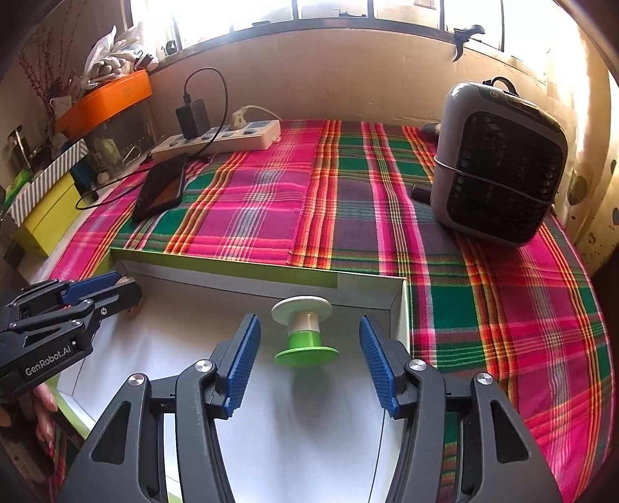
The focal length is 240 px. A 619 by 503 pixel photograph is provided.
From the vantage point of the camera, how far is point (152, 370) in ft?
0.417

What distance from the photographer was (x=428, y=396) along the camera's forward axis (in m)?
0.058

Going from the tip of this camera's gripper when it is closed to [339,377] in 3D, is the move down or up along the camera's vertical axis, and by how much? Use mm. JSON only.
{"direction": "down", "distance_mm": 30}

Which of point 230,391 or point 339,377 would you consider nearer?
point 230,391

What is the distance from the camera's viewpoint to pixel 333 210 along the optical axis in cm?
21.7

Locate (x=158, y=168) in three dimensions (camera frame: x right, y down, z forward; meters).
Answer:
(-0.250, -0.153, 0.319)

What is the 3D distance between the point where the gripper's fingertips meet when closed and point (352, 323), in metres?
0.030

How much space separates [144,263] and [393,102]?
47.6 cm

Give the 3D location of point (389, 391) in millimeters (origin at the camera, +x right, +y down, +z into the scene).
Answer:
(28, 44, 68)

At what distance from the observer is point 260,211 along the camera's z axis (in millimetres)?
223

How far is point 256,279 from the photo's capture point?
146 millimetres

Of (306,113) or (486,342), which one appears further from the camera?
(306,113)

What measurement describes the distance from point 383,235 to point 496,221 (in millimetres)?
103

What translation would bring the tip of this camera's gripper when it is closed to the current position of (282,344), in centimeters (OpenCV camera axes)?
(-1.7, 1.4, 0.8)

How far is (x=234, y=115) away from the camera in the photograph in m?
0.331

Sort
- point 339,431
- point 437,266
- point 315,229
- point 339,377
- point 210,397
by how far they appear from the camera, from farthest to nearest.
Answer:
1. point 315,229
2. point 437,266
3. point 339,377
4. point 339,431
5. point 210,397

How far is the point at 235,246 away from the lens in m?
0.196

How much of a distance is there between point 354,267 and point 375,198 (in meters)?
0.090

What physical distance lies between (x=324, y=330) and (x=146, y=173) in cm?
42.3

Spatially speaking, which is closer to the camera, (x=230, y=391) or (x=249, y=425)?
(x=230, y=391)

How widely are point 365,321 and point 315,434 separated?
0.223ft

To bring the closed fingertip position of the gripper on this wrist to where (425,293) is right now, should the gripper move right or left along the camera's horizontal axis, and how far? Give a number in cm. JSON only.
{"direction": "right", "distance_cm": 8.2}

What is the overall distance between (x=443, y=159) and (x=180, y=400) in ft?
0.695

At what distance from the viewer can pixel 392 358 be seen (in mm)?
79

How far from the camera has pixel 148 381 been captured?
0.207ft

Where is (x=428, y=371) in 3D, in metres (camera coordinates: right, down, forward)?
(0.043, 0.040, 0.070)

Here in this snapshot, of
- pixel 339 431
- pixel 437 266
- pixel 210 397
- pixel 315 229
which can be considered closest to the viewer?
pixel 210 397
